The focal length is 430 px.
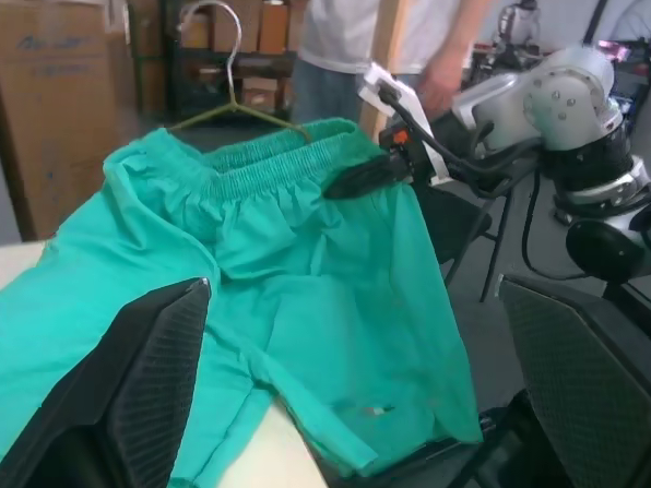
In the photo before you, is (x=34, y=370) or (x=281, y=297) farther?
(x=281, y=297)

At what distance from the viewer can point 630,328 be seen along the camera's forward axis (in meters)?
0.071

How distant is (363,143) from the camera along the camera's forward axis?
0.385 meters

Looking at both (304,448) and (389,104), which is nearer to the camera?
(304,448)

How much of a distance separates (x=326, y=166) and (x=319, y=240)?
6.9 centimetres

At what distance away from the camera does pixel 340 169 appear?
39.0cm

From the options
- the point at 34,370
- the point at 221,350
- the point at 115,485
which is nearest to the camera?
the point at 115,485

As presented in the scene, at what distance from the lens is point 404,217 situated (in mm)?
370

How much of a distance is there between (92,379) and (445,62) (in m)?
0.982

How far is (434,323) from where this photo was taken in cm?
36.0

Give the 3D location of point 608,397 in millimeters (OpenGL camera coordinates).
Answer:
(45, -24, -67)

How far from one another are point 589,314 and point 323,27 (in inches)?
40.20

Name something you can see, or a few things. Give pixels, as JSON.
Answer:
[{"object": "wire hanger", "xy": [232, 92]}]

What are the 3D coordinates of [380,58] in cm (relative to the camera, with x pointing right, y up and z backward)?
(8.9, 30.0, -69.6)

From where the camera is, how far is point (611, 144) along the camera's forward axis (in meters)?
0.330

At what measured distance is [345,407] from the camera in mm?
350

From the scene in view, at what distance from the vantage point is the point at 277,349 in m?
0.360

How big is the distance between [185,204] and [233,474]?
231mm
